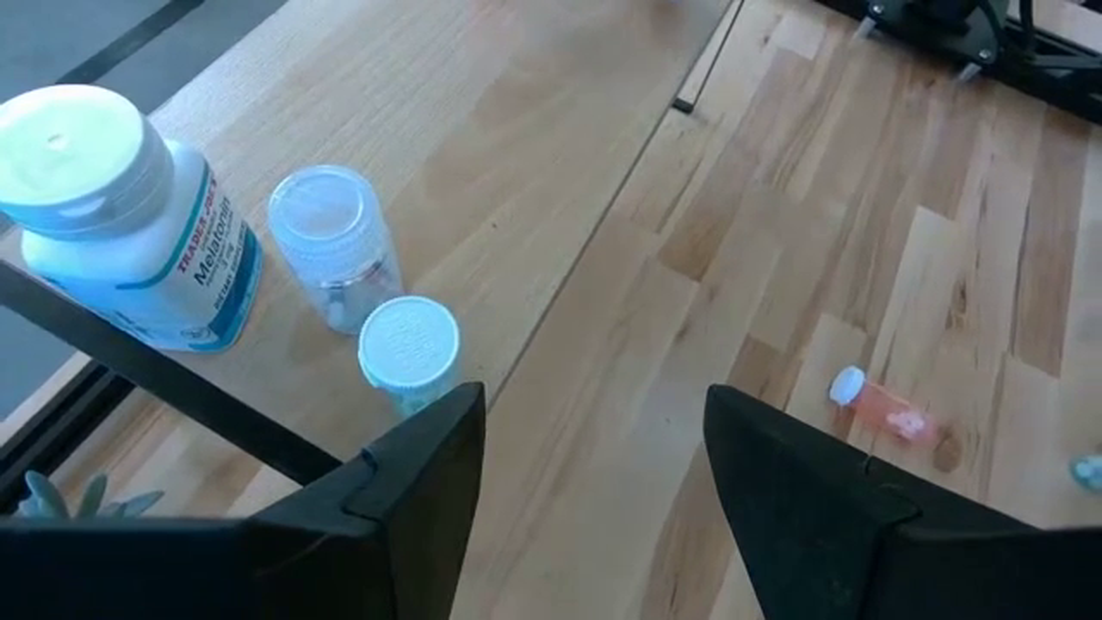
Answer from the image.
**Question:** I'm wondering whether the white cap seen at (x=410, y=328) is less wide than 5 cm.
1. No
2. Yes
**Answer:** 2. Yes

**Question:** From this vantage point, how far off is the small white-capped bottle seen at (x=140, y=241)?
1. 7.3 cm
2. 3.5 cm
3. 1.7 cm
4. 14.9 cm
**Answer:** 4. 14.9 cm

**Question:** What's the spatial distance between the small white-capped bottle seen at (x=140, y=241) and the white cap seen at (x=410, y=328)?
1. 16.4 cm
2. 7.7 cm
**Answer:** 2. 7.7 cm

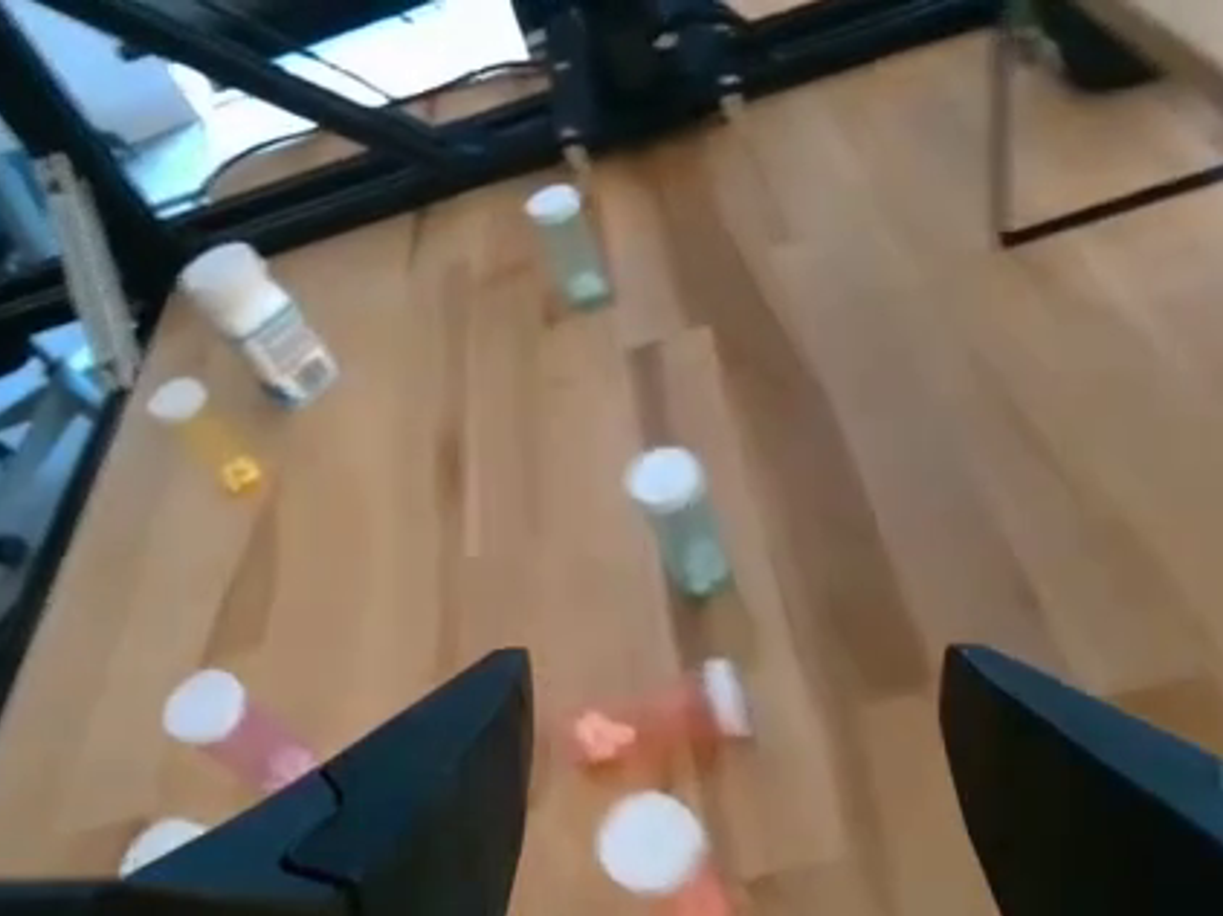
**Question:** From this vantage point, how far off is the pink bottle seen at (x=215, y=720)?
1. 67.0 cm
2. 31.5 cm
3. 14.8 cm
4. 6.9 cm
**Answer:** 2. 31.5 cm

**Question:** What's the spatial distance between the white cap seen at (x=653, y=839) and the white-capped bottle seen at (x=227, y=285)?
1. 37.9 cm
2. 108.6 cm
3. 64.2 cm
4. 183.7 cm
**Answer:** 1. 37.9 cm

